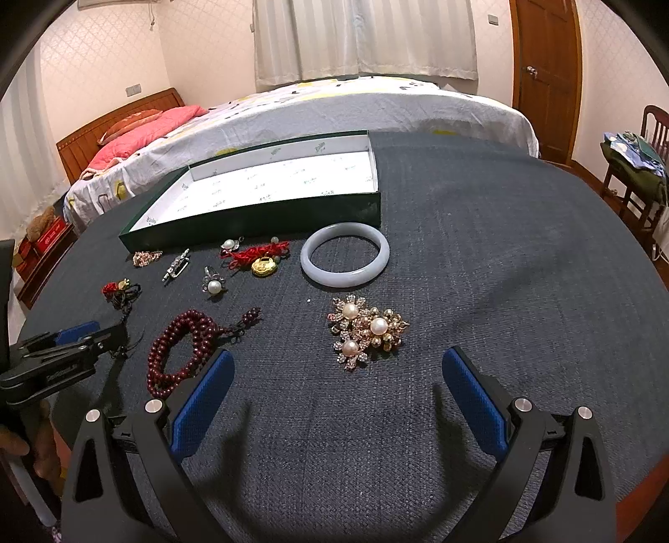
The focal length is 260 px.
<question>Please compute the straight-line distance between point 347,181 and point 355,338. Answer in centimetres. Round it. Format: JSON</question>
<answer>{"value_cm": 21}</answer>
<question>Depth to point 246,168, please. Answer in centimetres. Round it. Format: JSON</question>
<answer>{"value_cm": 38}</answer>
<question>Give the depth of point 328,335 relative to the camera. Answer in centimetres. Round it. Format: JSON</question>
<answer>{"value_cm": 15}</answer>
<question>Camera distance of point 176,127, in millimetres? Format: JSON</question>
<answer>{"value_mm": 1104}</answer>
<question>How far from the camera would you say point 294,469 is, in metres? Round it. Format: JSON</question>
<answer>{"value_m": 0.10}</answer>
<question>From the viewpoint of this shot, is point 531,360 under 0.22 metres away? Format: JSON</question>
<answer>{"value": true}</answer>
